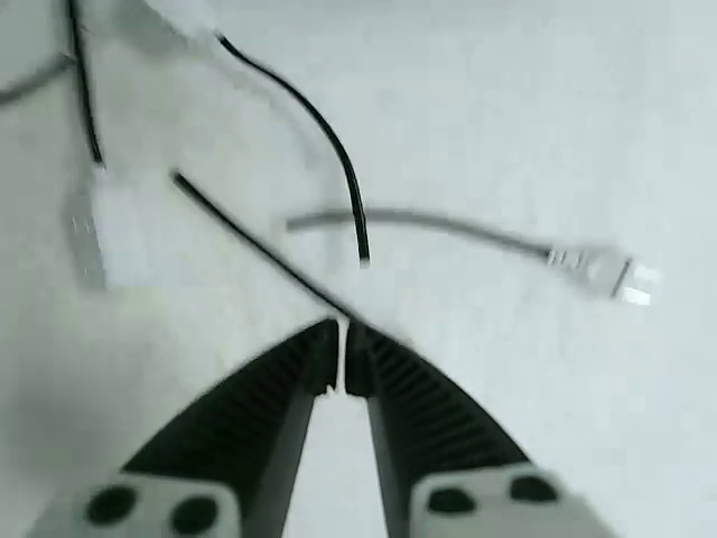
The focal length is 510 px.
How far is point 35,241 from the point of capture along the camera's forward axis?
0.811 feet

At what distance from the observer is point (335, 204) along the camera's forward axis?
249mm

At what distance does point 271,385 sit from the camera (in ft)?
0.338

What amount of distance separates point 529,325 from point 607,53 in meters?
0.136

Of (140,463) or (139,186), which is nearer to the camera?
(140,463)

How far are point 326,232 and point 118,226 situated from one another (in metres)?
0.101

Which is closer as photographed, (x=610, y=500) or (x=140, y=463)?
(x=140, y=463)

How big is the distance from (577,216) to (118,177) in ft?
0.737

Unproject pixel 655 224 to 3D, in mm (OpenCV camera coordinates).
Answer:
(152, -19, 255)

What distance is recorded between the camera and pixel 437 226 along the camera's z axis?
9.93 inches

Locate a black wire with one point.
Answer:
(248, 240)

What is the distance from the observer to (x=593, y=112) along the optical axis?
0.809 feet

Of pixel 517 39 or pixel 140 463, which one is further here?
pixel 517 39

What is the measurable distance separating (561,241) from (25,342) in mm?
272

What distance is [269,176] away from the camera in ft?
0.806

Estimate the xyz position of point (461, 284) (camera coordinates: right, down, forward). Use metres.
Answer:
(0.055, 0.011, 0.257)

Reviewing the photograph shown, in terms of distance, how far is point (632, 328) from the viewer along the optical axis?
0.865 feet

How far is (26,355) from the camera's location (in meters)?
0.256
